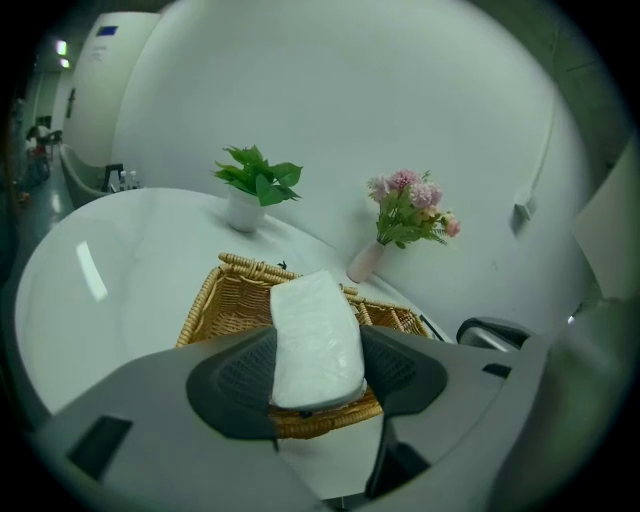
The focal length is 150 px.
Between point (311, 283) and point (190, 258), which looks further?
point (190, 258)

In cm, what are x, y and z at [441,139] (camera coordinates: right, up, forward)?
(37.9, 36.2, 32.2)

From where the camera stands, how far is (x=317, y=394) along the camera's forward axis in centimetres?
6.5

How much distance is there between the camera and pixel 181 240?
0.243 metres

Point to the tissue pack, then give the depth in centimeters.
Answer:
(315,330), 8.8 centimeters

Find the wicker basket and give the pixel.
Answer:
(211, 300)

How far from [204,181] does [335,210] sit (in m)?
0.599

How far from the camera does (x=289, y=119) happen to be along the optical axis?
394mm

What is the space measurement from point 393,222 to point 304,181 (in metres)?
0.311

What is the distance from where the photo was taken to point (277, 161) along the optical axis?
1.501 feet

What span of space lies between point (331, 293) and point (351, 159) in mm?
457

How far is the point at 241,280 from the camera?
147 millimetres

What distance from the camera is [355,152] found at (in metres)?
0.403

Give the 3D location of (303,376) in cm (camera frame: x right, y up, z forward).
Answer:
(-0.9, -6.9, 7.2)

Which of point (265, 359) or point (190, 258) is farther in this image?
point (190, 258)

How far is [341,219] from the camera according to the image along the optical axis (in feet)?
1.627

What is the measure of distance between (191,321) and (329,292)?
0.102 meters

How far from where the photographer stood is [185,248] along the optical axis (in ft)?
0.773

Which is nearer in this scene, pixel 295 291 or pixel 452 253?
pixel 295 291
